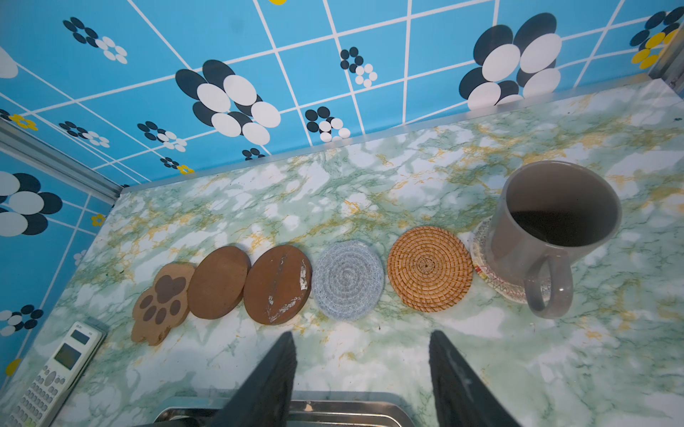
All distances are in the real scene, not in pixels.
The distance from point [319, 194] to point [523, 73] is 394 mm.
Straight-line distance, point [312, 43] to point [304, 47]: 14 mm.
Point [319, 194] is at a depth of 427 mm.
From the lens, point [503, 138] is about 380 mm away.
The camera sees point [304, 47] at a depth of 373 mm.
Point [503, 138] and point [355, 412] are 407 mm apart.
